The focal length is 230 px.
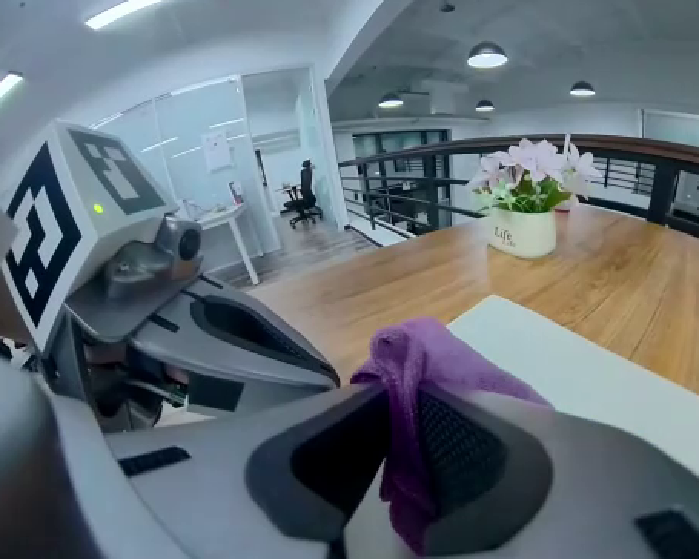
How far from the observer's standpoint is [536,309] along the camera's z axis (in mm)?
221

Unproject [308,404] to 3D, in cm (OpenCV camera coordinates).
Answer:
(-1.7, 4.7, 8.4)

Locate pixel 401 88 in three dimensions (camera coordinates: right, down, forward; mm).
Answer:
(969, -4306, 4212)

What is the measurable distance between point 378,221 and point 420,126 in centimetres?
372.9

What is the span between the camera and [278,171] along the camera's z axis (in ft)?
14.737

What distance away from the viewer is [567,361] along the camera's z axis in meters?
0.102

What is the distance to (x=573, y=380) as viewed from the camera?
0.091 meters

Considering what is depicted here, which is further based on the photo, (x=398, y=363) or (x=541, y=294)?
(x=541, y=294)

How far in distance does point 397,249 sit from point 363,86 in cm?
554.8

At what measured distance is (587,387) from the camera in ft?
0.270

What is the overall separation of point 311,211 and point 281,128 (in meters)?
1.753

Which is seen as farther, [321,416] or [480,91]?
[480,91]

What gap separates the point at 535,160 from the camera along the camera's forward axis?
0.236 metres

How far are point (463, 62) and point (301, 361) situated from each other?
5.799m

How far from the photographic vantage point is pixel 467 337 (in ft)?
0.495

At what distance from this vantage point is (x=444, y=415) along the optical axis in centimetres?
7.8

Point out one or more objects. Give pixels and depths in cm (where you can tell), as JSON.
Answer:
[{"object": "cloth", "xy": [433, 353], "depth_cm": 10.6}, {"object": "board", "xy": [632, 393]}]

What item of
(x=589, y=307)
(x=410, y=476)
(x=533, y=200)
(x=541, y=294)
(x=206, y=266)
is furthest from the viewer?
(x=206, y=266)
